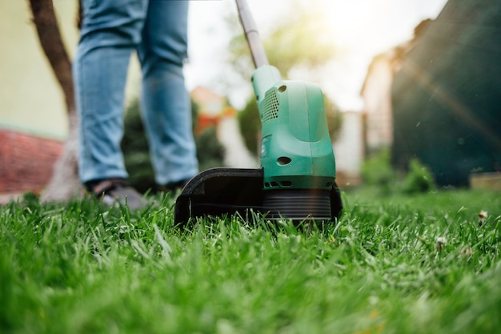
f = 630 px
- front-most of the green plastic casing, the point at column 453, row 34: the green plastic casing
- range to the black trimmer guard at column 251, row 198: 110.5 cm
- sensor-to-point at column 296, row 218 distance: 103.2 cm
